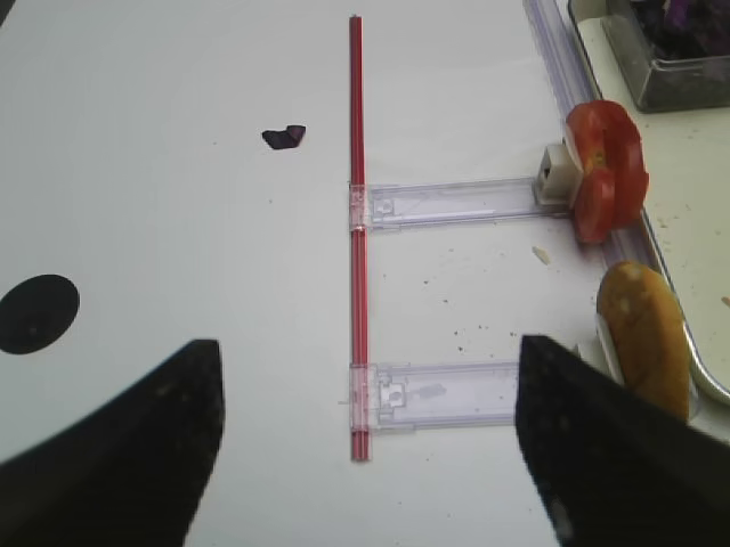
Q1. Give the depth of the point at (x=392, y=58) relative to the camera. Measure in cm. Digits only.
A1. 44.8

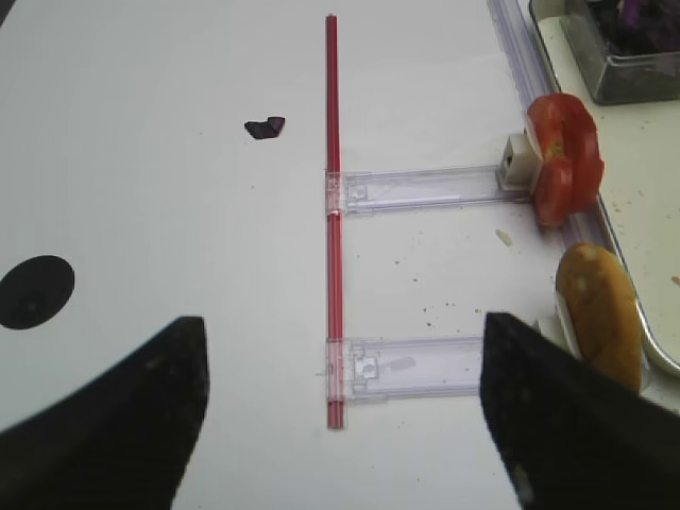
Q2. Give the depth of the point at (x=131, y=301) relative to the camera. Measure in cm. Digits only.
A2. 34.1

